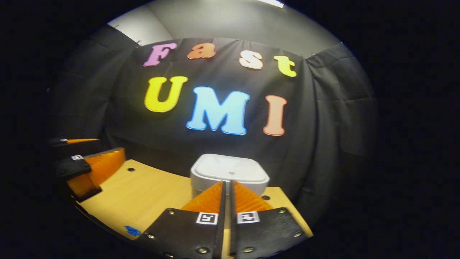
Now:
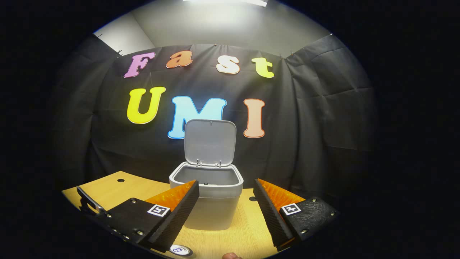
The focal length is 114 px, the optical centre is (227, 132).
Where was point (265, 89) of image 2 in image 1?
[287, 87]
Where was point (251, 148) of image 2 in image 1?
[269, 146]
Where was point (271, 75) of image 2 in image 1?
[294, 74]
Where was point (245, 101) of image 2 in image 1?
[268, 97]
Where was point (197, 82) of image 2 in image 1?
[220, 75]
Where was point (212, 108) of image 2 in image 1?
[234, 101]
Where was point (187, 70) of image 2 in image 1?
[210, 62]
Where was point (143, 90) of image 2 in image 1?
[164, 79]
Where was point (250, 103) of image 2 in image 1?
[272, 100]
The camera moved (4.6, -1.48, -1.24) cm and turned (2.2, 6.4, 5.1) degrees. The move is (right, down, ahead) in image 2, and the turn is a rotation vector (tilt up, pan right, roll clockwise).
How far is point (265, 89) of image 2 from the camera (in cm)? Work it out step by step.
Same point in image 1: (287, 87)
Lens distortion: too large to triangulate
Depth by eye ≈ 79.8 cm
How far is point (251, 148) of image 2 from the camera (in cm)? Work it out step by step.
Same point in image 1: (269, 146)
Lens distortion: small
Corrected for the turn = (269, 146) rotated by (-2.2, -6.4, -5.1) degrees = (256, 147)
Disparity in x = 256 - 251 = 5 px, too small to triangulate
Depth by eye ≈ 75.0 cm
